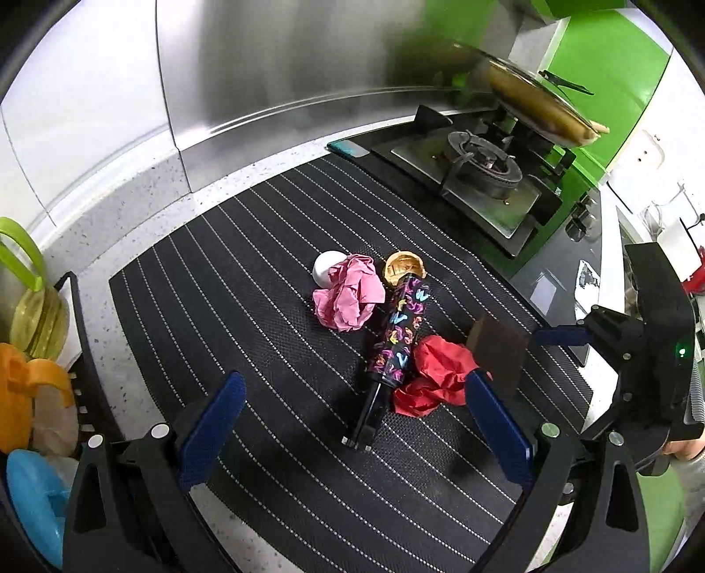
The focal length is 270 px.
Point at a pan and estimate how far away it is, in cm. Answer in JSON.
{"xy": [542, 105], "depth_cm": 33.3}
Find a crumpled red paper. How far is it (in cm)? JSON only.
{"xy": [434, 375], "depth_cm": 15.3}
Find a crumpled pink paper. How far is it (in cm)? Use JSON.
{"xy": [347, 292], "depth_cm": 17.0}
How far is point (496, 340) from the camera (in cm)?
18.9
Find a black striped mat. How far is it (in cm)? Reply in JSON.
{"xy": [247, 282], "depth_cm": 20.8}
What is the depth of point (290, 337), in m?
0.192
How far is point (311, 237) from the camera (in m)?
0.240
